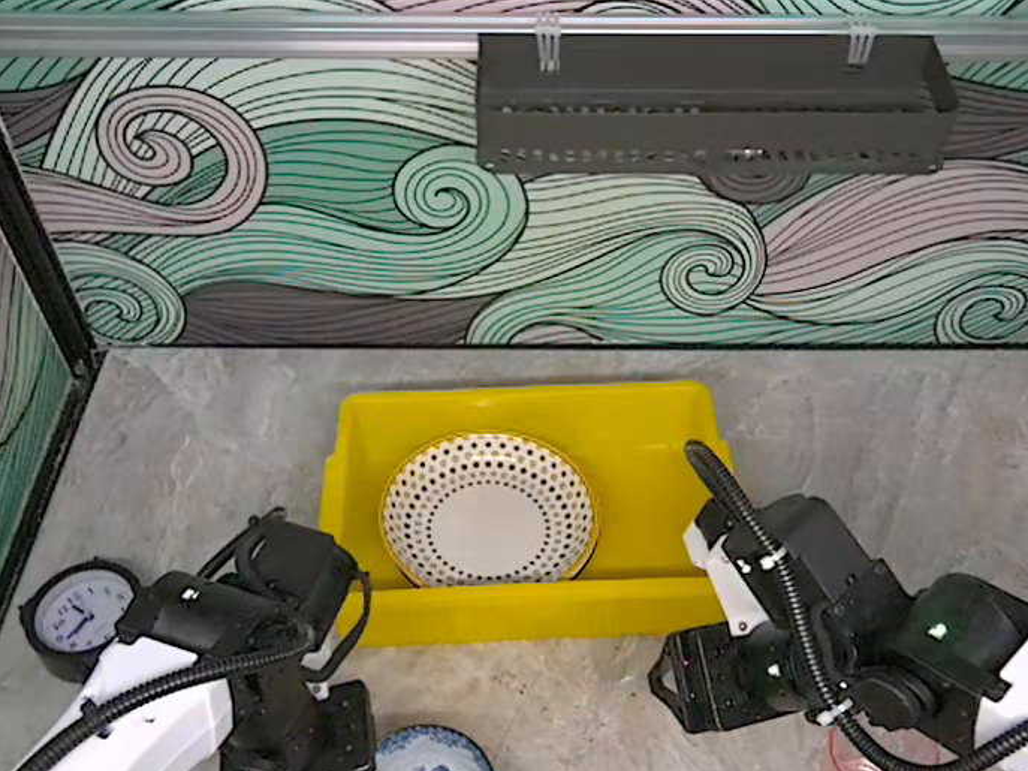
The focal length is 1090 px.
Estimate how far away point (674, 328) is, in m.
1.244
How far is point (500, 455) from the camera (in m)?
1.082
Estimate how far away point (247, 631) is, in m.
0.563
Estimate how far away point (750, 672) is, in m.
0.679
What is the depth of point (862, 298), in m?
1.226
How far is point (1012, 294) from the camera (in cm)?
122.7
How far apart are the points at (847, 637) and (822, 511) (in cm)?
6.9
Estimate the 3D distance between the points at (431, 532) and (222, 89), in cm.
46.4
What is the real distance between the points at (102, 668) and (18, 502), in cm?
70.1
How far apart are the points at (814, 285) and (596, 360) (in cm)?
25.8
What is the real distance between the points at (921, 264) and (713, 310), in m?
0.231
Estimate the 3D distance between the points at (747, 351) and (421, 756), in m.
0.616
